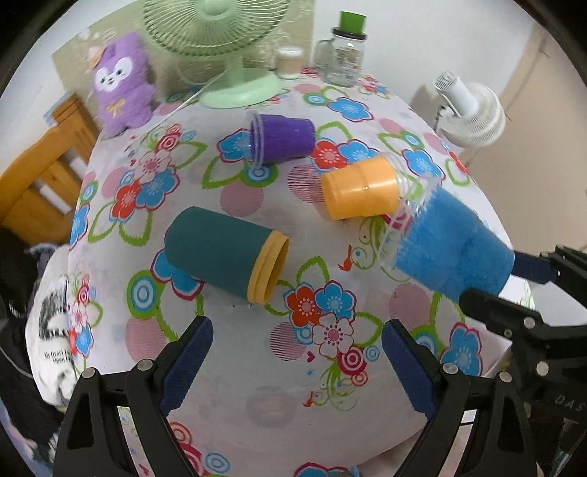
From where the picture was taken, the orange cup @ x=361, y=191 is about 8 inches away.
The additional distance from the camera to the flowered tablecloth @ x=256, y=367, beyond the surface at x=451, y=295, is 3 inches.
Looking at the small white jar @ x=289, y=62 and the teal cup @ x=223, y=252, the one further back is the small white jar.
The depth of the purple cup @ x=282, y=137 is 9 inches.
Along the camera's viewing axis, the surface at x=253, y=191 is 10 inches out.
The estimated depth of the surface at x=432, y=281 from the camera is 5 inches.
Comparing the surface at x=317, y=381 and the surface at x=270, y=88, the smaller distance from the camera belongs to the surface at x=317, y=381.
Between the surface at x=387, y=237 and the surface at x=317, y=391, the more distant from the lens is the surface at x=387, y=237.
